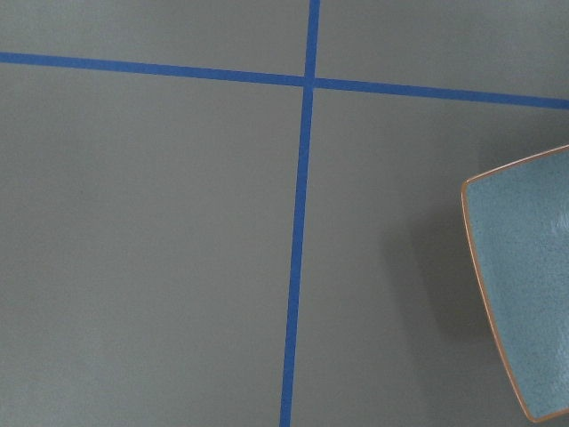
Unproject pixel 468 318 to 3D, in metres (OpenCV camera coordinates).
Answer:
(0.178, 0.099, 0.399)

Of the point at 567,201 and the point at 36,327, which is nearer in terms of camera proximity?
the point at 567,201

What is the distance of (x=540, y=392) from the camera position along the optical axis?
329 mm

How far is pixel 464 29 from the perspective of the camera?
0.410 meters

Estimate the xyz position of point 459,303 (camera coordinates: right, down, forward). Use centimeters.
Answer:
(16.9, 8.6, 39.9)

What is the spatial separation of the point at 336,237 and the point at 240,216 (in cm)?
9.4

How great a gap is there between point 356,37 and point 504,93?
15.8 cm

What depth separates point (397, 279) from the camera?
398 mm

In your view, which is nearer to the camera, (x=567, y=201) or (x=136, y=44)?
(x=567, y=201)

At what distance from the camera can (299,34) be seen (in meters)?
0.403

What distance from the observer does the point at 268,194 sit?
397 millimetres

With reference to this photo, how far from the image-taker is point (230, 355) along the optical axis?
0.390 meters

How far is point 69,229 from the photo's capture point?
0.389m

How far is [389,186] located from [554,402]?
224mm

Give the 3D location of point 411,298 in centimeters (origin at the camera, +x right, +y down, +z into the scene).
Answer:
(12.2, 8.0, 39.8)

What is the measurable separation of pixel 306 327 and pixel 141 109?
0.261 m

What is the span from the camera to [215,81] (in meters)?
0.399

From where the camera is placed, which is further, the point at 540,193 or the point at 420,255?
the point at 420,255

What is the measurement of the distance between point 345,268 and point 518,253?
148mm

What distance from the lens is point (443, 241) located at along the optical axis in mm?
401

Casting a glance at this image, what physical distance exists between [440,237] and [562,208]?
0.337ft
